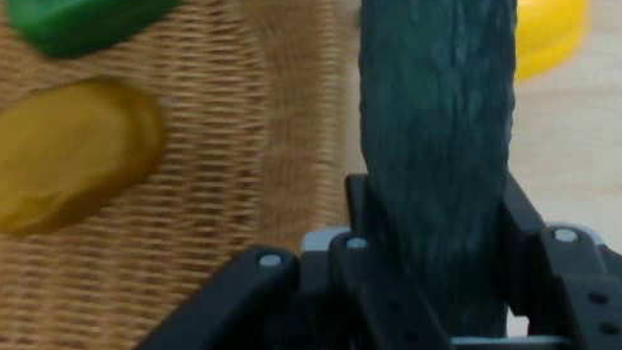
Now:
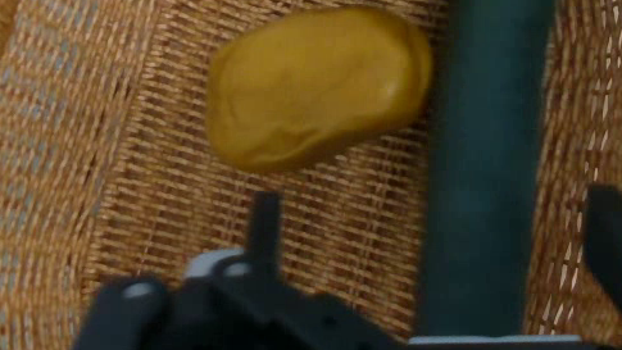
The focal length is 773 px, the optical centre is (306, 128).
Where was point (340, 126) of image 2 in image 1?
[76, 188]
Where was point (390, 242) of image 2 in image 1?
[160, 276]
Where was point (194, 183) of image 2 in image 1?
out of view
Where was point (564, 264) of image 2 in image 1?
hidden
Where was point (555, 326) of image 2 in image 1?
hidden
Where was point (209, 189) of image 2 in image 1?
out of view
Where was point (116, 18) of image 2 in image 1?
out of view
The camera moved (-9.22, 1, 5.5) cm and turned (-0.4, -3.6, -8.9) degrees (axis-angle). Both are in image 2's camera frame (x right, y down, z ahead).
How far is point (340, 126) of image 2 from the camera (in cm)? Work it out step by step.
In image 1: (76, 188)
Lens distortion: small
Corrected for the turn = (76, 188) rotated by (0.4, 3.6, 8.9) degrees = (122, 150)
Shift in x = 122 - 340 = -218 px
Pixels from centre = 122 - 306 = -184 px
Depth = (focal length · move right - pixels from centre · move ahead) / shift = (773 · (-9.22) - (-184) · 5.5) / (-218) = (-7127.06 - (-1012)) / (-218) = -6115.06 / (-218) = 28.1 cm
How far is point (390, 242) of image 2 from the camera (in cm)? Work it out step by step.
In image 1: (160, 276)
Lens distortion: small
Corrected for the turn = (160, 276) rotated by (0.4, 3.6, 8.9) degrees = (189, 249)
Shift in x = 189 - 390 = -201 px
Pixels from centre = 189 - 306 = -117 px
Depth = (focal length · move right - pixels from centre · move ahead) / shift = (773 · (-9.22) - (-117) · 5.5) / (-201) = (-7127.06 - (-643.5)) / (-201) = -6483.56 / (-201) = 32.3 cm
